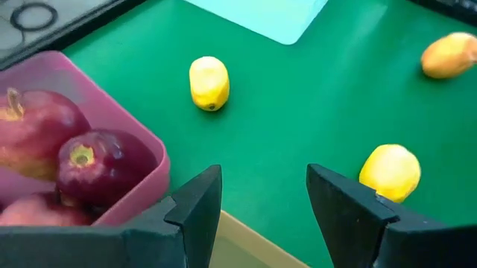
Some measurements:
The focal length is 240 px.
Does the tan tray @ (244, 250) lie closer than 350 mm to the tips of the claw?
yes
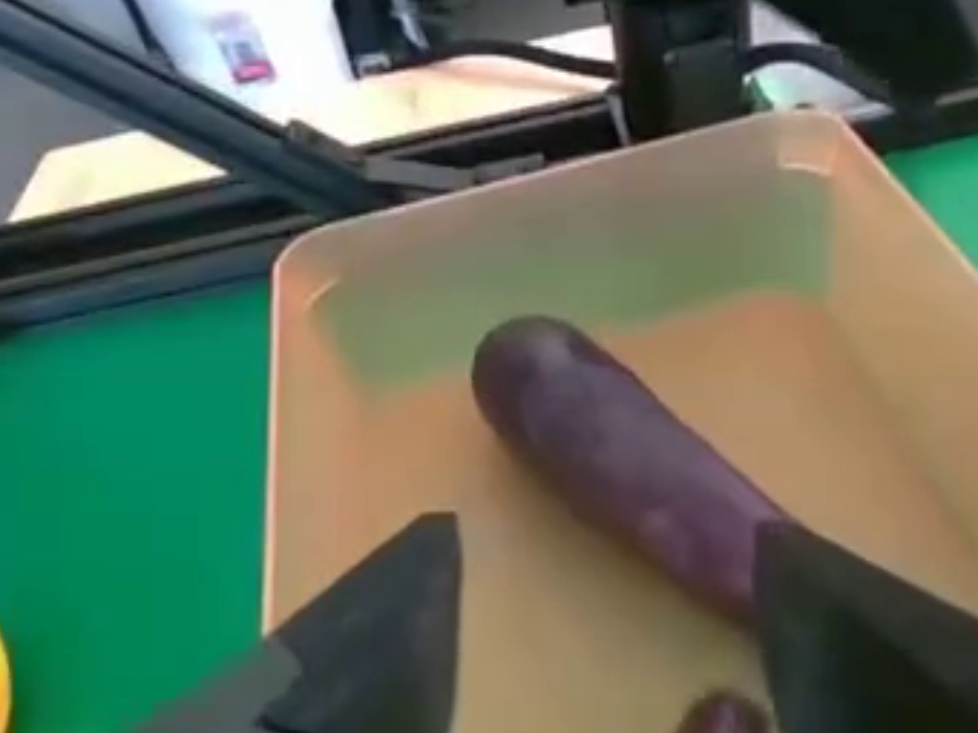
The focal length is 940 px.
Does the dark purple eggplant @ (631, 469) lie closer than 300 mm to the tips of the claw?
yes
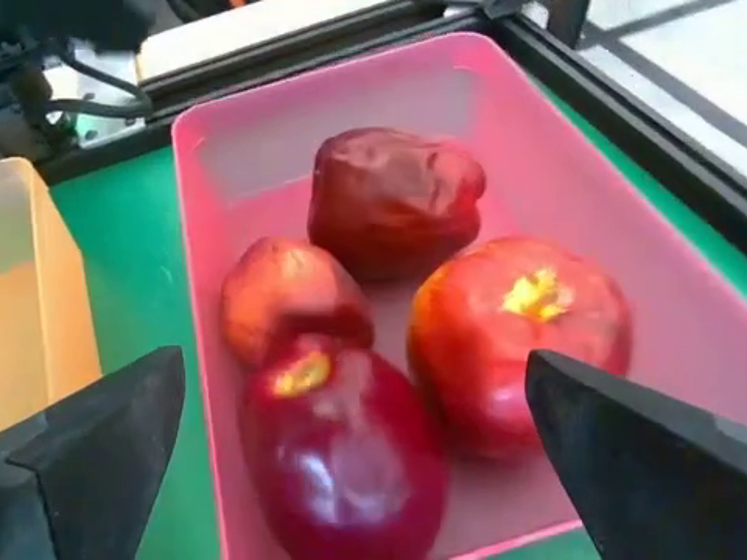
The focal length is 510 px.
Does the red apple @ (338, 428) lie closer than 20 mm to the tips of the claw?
no
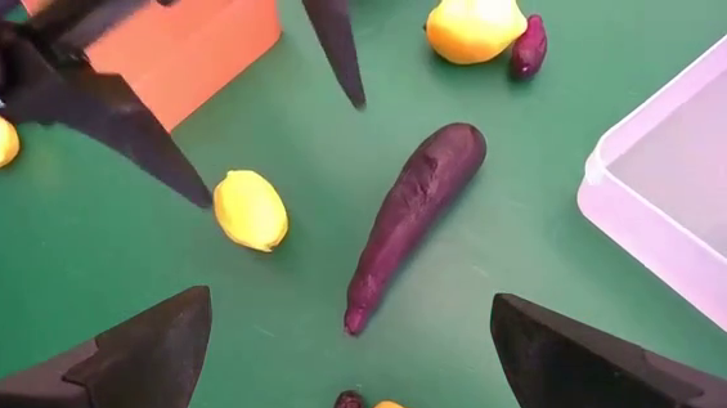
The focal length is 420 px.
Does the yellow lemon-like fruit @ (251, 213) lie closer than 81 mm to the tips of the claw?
no
